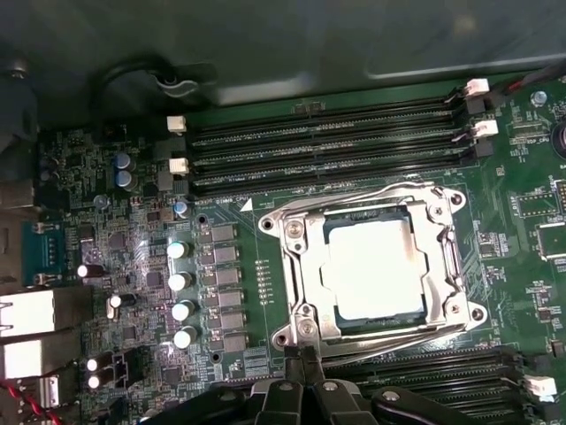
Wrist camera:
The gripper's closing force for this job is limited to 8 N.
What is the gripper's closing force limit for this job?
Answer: The closing force limit is 8 N.
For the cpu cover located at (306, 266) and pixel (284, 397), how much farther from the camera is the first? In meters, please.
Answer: 0.066
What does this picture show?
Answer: It shows a green computer motherboard inside a case, with a shiny processor in a metal frame, black memory slots above and below it, and a dark gripper at the bottom edge.
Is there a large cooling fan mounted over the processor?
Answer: No, there is no fan over the processor.
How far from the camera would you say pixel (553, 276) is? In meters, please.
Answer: 0.168
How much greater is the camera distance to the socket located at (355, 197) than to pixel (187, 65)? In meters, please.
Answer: 0.023
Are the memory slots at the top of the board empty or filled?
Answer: The memory slots at the top of the board look empty.
